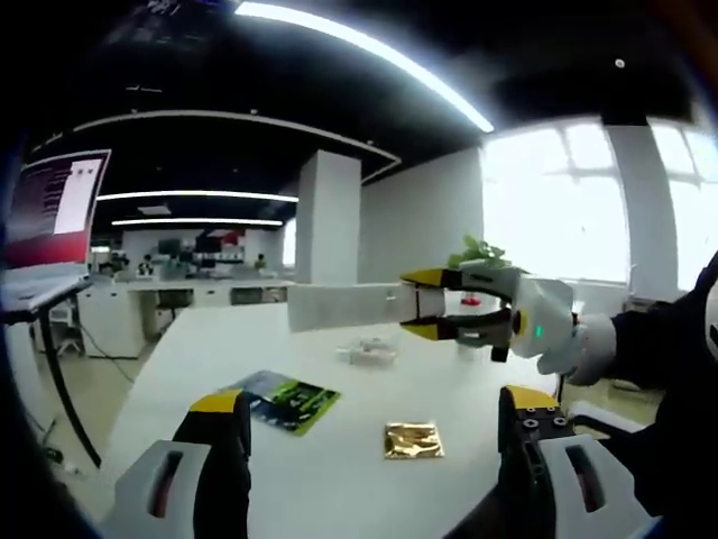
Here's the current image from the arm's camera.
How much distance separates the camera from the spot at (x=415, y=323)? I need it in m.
It's 0.267 meters away.

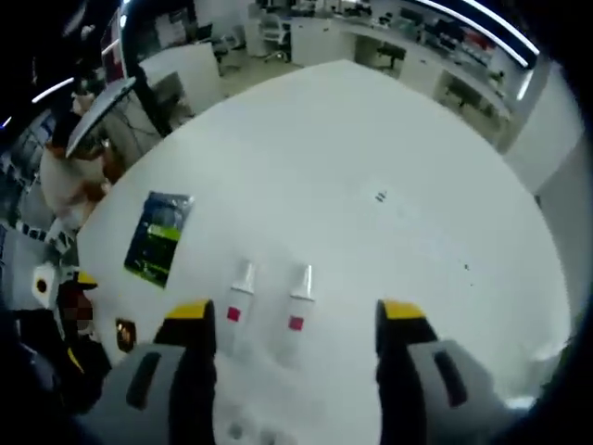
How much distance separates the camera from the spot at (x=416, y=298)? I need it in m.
It's 0.215 meters away.

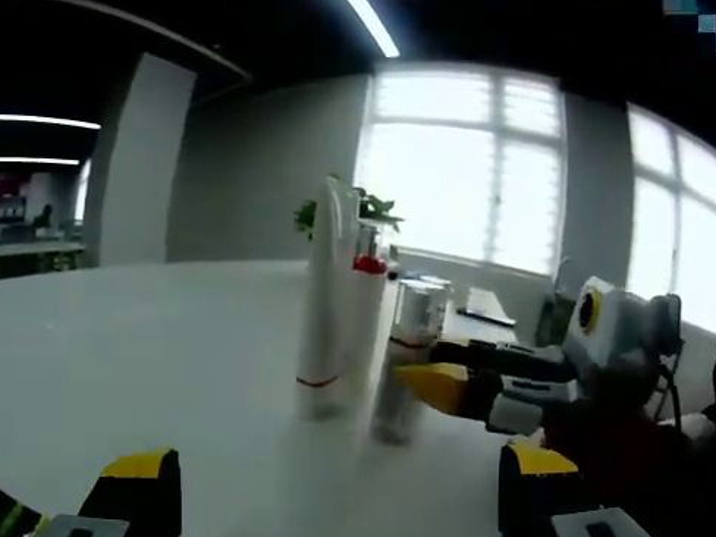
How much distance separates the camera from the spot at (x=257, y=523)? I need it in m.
It's 0.113 meters away.

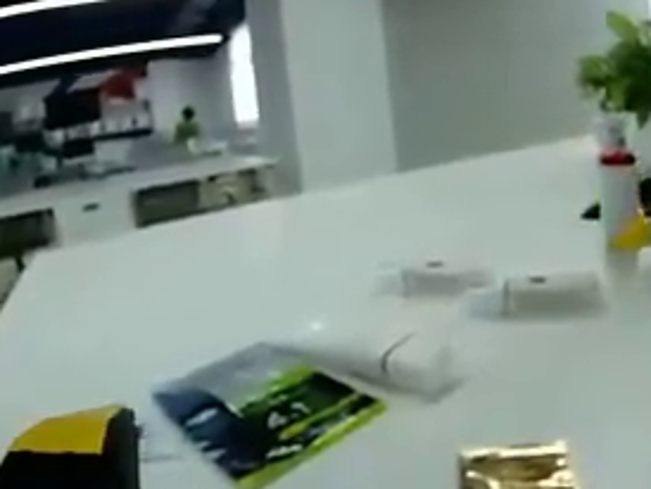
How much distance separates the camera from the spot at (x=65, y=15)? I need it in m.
It's 4.741 meters away.

